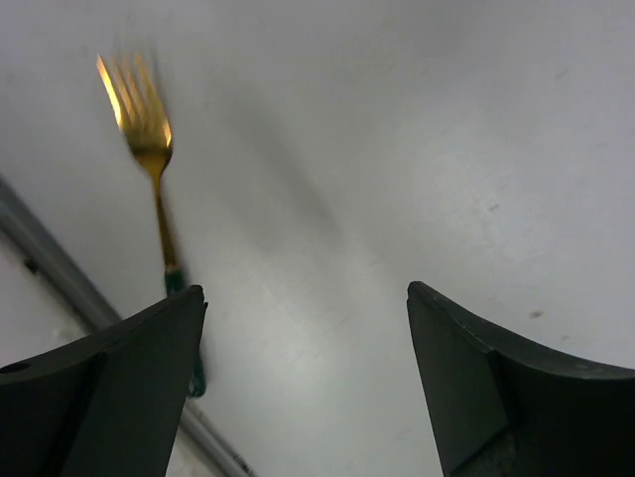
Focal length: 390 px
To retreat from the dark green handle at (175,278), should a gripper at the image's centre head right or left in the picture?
right
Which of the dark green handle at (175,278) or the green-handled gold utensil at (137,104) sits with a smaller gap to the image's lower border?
the dark green handle
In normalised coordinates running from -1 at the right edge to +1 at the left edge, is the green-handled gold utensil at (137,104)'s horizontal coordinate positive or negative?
positive
